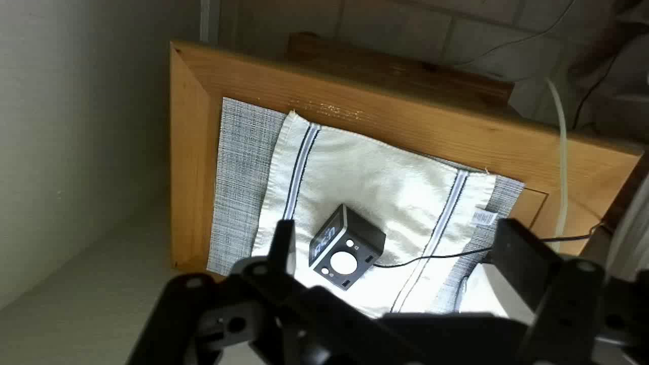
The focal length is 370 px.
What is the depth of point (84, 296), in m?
0.70
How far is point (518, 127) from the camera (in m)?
0.48
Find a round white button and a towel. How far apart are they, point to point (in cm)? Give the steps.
Round white button: pixel (343, 261), depth ≈ 53.8 cm
Towel: pixel (420, 196), depth ≈ 54.5 cm
Difference across the image ≈ 14.6 cm
Depth difference = 54.5 - 53.8 = 0.7 cm
Distance = sqrt(difference across the image^2 + depth difference^2) = sqrt(14.6^2 + 0.7^2) = 14.6 cm
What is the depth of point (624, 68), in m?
0.90
